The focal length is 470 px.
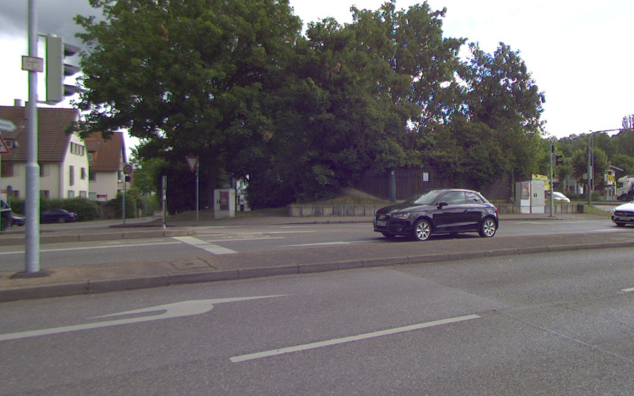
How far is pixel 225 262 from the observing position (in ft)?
25.0

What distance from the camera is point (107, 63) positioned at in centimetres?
2192

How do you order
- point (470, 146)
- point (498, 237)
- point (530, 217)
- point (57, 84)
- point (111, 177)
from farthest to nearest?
1. point (111, 177)
2. point (470, 146)
3. point (530, 217)
4. point (498, 237)
5. point (57, 84)

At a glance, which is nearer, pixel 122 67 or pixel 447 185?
pixel 122 67

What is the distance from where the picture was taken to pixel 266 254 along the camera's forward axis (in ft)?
27.6

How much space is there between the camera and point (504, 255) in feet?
30.4

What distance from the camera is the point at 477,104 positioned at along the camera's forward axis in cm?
2882

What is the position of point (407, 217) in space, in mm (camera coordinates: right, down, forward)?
(2540, 515, 12815)

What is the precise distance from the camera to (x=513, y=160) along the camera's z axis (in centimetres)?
2648

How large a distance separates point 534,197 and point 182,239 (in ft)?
69.4

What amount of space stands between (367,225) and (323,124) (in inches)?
373

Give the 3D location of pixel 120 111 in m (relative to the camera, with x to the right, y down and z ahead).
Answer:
(-8.87, -3.82, 22.27)

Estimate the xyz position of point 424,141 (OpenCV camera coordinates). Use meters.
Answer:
(6.74, -3.37, 28.46)

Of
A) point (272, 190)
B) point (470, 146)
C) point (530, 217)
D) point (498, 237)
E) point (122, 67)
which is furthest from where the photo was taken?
point (272, 190)

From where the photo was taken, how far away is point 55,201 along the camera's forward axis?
52.8m

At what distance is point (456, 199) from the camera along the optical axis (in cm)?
1265

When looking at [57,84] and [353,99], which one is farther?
[353,99]

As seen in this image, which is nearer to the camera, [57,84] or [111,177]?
[57,84]

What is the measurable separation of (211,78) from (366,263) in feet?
66.0

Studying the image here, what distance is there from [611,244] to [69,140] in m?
59.5

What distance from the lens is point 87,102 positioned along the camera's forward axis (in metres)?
25.4

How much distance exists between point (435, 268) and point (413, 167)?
55.5ft

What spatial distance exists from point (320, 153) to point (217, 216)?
612 cm
